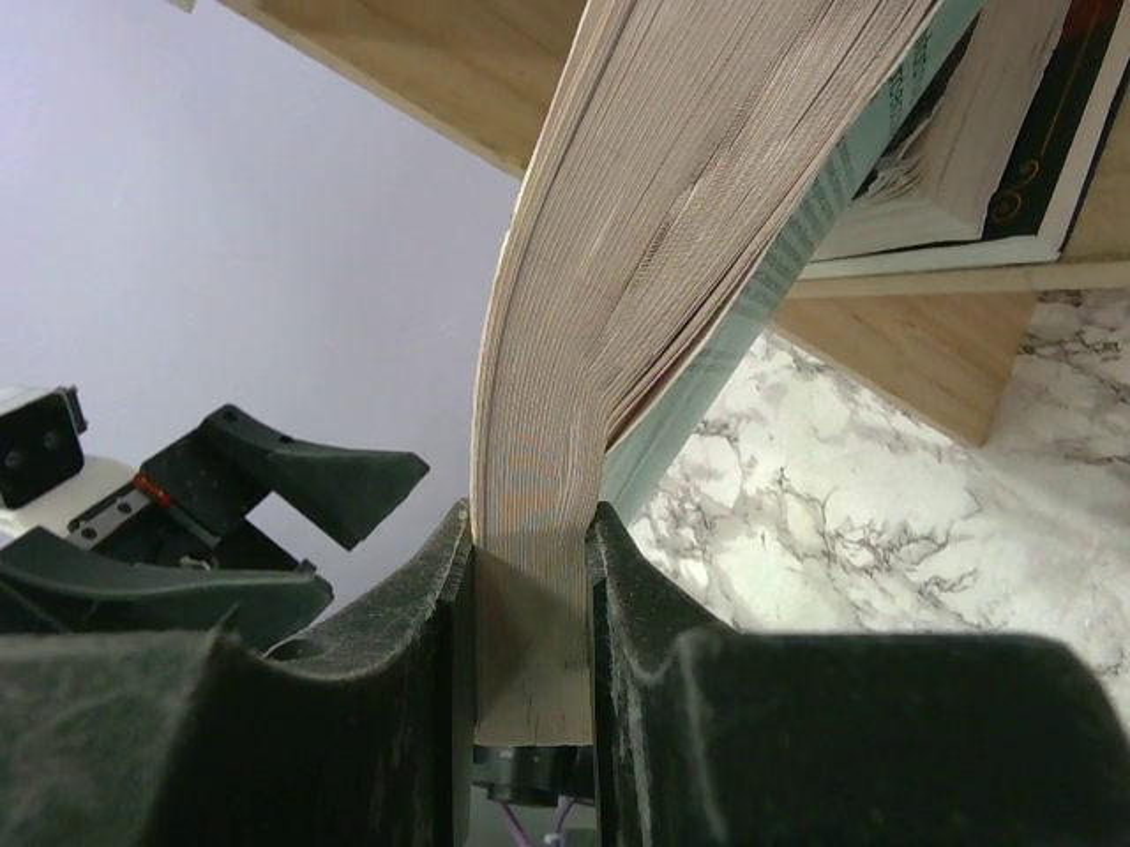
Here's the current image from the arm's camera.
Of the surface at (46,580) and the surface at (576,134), the surface at (576,134) is lower.
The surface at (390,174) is 31.7 cm above the work surface.
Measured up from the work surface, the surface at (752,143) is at 33.1 cm.
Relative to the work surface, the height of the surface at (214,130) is 46.0 cm.
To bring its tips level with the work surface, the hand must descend 31.4 cm.
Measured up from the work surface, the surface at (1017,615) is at 0.0 cm.
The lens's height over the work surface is 38.3 cm.
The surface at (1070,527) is 0.0 cm above the work surface.
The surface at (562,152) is 35.4 cm above the work surface.
